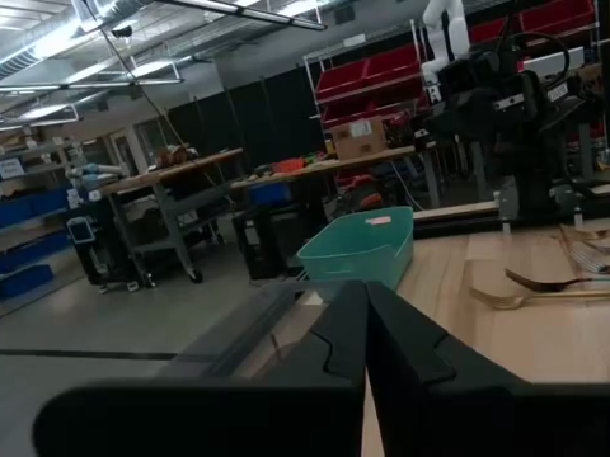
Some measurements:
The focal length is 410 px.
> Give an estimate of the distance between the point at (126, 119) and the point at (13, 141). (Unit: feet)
about 4.8 feet
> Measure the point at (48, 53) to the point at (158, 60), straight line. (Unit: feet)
about 4.0 feet
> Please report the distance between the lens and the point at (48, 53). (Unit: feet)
about 16.3 feet
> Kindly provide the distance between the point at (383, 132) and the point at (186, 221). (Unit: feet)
about 7.1 feet
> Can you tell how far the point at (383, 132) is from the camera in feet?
about 9.2 feet
